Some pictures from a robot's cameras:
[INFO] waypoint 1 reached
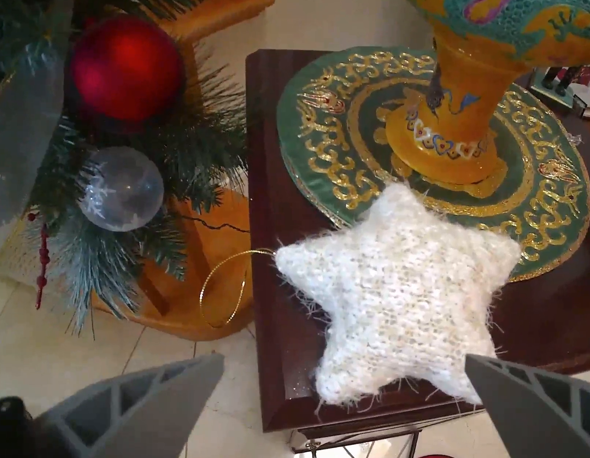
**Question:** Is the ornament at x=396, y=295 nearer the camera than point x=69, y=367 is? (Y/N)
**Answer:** Y

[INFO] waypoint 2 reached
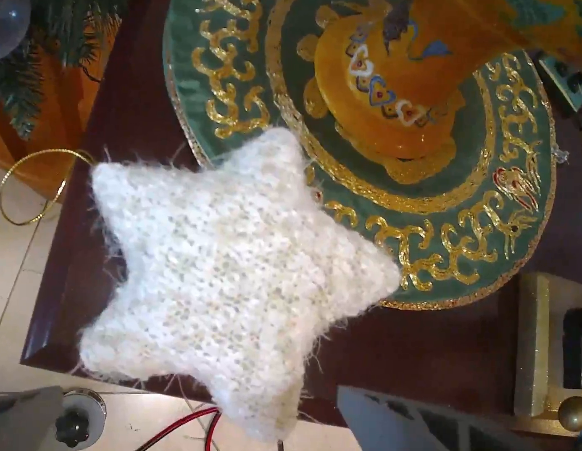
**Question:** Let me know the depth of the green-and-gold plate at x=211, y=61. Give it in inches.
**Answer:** 8 inches

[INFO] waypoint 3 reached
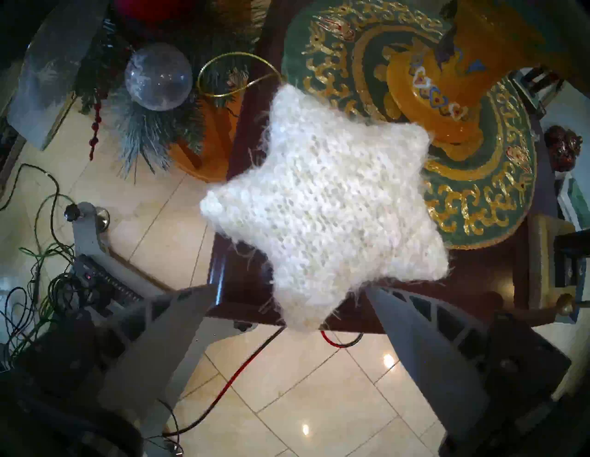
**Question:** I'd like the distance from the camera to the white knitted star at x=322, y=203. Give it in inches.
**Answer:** 3 inches

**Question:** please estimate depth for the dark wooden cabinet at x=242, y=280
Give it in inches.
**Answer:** 5 inches

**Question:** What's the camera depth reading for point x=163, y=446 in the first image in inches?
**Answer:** 3 inches

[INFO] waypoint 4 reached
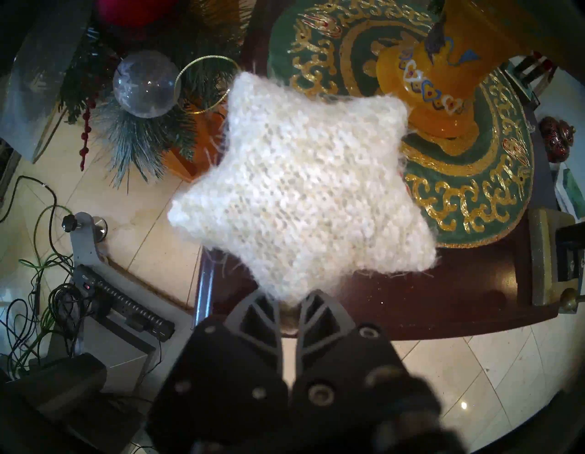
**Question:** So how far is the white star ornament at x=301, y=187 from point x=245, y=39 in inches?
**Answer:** 6 inches

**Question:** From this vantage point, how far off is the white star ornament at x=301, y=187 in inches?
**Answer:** 3 inches

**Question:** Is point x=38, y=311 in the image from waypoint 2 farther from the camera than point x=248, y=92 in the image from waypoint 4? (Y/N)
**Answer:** Y

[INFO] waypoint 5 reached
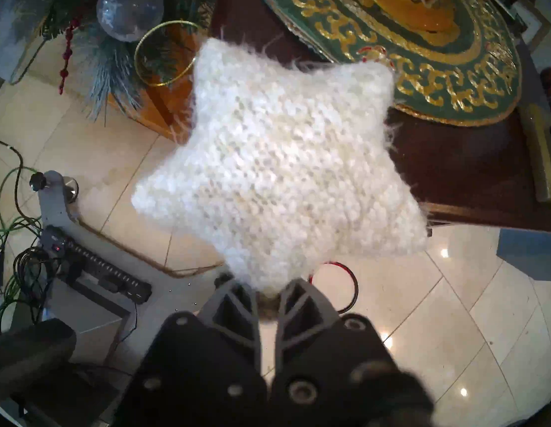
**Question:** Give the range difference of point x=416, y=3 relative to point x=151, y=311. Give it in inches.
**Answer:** -20 inches

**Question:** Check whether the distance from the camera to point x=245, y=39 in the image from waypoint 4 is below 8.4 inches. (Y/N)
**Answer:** Y

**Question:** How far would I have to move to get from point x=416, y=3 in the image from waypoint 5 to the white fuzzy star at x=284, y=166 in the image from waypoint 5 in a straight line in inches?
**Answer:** 7 inches

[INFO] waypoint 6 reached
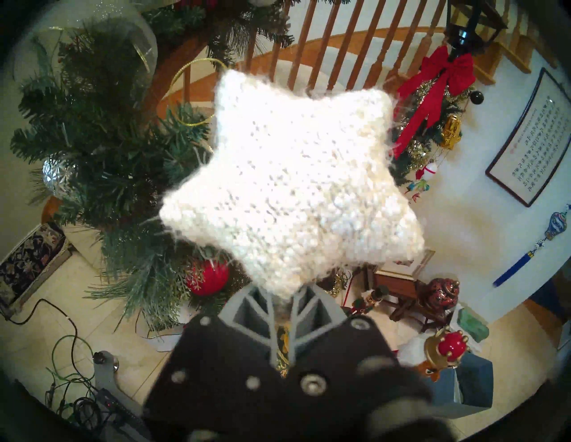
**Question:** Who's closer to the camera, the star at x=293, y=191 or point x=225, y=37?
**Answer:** the star at x=293, y=191

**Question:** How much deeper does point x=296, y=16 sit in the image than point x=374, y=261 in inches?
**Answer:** 19 inches

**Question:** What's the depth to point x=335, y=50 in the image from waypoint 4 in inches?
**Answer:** 6 inches

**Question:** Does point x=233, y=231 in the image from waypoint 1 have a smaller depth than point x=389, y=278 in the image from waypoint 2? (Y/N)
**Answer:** N

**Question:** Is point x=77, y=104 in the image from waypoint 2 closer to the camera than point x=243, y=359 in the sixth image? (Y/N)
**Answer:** N

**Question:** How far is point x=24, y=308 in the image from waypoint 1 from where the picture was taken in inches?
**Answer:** 36 inches

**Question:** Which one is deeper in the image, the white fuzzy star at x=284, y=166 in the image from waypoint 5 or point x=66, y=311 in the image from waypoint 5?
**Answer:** point x=66, y=311 in the image from waypoint 5

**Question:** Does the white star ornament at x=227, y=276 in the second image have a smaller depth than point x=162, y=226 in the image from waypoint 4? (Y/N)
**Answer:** Y

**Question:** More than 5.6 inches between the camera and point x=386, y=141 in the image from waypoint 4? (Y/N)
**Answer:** N

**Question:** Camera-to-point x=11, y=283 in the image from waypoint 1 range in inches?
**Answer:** 37 inches

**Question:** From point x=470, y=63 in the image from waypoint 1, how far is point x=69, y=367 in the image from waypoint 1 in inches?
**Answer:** 39 inches

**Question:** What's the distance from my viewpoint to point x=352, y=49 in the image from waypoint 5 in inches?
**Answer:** 5 inches

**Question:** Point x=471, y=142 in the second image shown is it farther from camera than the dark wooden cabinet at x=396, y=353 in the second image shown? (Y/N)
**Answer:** Y

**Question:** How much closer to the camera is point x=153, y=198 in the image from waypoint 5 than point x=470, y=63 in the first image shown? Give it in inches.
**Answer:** 4 inches

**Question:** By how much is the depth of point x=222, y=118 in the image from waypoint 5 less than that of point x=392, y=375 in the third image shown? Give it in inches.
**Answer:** 28 inches

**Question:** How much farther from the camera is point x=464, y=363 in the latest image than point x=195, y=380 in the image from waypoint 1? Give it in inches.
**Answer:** 39 inches

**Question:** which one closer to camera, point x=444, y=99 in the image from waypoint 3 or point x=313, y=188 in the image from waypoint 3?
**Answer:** point x=313, y=188 in the image from waypoint 3

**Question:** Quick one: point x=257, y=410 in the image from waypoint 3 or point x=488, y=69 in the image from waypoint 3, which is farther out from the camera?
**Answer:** point x=257, y=410 in the image from waypoint 3

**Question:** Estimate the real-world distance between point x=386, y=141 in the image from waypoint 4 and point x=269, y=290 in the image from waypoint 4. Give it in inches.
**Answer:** 3 inches

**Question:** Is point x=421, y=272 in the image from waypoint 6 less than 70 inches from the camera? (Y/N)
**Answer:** Y

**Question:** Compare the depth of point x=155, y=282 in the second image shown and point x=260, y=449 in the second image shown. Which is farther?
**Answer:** point x=260, y=449 in the second image shown

